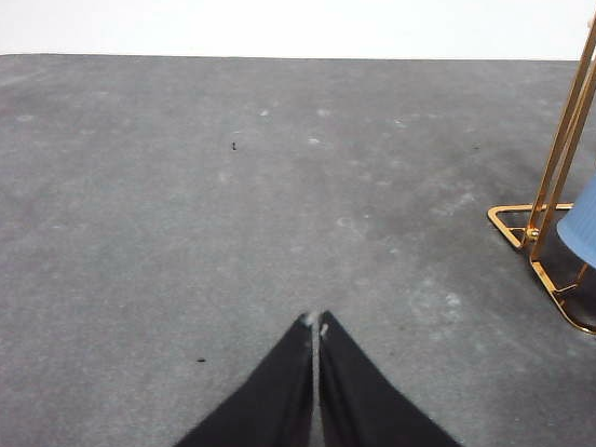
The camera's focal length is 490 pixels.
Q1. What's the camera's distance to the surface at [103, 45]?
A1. 27.4 inches

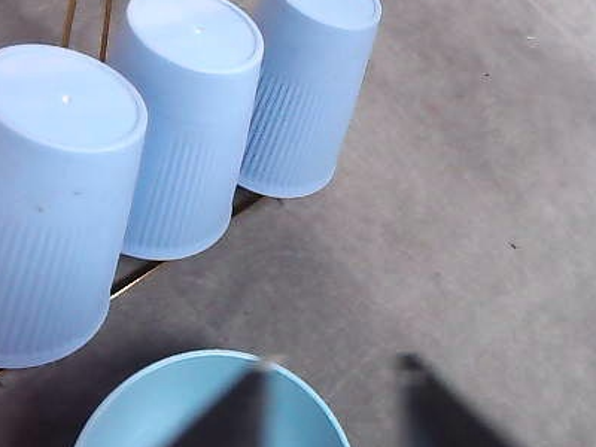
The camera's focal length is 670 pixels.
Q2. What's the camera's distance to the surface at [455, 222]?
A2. 19.1 inches

